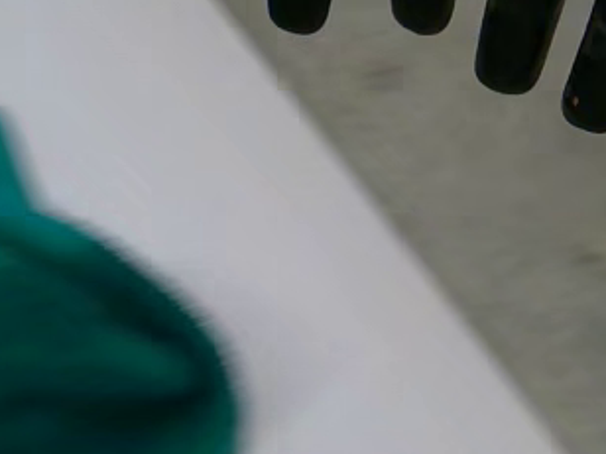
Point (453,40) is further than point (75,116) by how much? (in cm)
17.7 centimetres
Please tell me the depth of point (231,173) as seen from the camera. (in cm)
48.5 centimetres
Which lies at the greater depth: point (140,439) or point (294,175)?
Point (294,175)
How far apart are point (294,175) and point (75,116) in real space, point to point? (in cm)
18.8 centimetres
